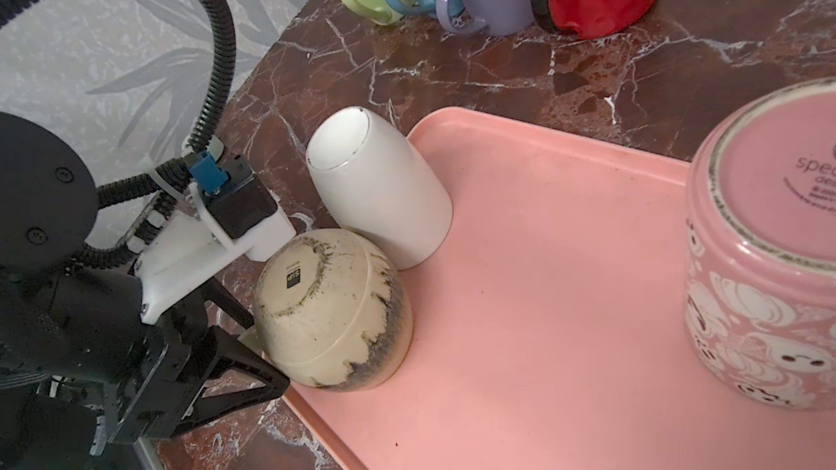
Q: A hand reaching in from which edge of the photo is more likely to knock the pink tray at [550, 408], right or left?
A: Right
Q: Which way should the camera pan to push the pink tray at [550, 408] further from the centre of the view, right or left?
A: Left
